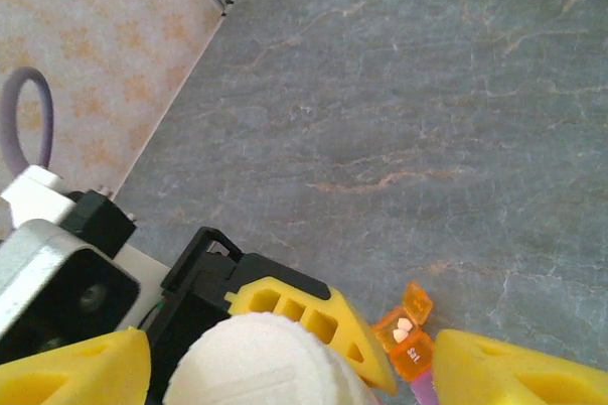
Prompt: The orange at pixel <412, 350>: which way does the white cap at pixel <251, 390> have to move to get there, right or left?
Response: right

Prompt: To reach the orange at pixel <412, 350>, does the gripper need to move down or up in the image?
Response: down

